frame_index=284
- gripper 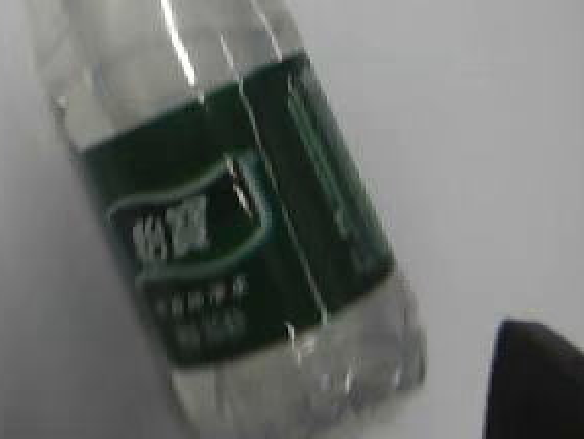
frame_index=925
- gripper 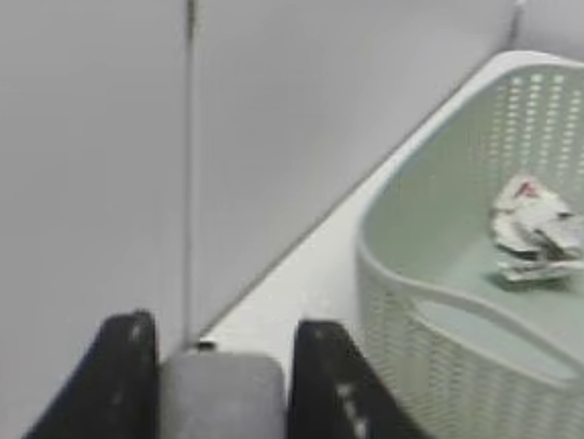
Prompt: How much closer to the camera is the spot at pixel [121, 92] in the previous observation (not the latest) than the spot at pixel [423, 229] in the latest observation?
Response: 29.8cm

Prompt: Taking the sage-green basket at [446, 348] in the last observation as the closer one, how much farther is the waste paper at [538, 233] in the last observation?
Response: 13.2cm

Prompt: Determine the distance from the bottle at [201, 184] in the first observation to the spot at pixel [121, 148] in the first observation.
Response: 2.0cm

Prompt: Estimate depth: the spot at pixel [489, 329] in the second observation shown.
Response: 50.8cm

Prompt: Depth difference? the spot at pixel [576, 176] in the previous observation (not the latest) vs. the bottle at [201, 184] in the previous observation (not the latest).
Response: 8.1cm

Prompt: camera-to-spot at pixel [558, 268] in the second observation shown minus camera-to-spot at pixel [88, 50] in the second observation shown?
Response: 17.7cm

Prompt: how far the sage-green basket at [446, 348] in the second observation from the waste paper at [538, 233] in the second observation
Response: 15.5cm

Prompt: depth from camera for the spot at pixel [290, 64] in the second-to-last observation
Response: 22.1cm

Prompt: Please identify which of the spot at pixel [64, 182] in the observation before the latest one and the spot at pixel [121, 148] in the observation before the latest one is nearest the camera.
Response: the spot at pixel [121, 148] in the observation before the latest one

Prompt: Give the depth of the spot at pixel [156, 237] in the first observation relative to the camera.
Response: 21.8cm

